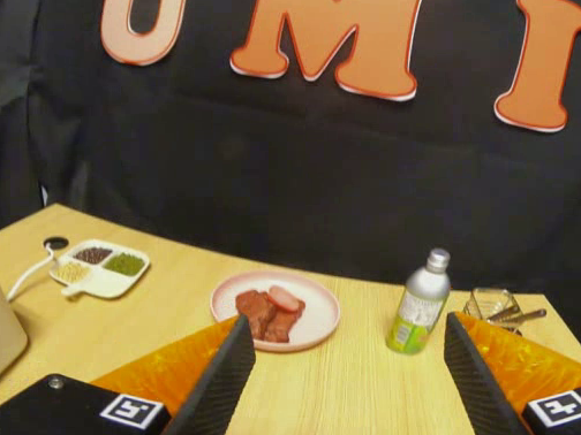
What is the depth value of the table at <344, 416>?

It's roughly 37.8 centimeters from the lens.

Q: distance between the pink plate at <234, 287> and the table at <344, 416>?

roughly 30.7 centimeters

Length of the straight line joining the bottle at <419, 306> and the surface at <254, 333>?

Straight line: 21.8 centimeters.

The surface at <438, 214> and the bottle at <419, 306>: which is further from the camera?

It would be the surface at <438, 214>.

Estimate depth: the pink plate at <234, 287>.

About 61.4 centimeters.

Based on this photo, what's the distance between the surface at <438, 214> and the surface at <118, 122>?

Estimated: 75.8 centimeters.

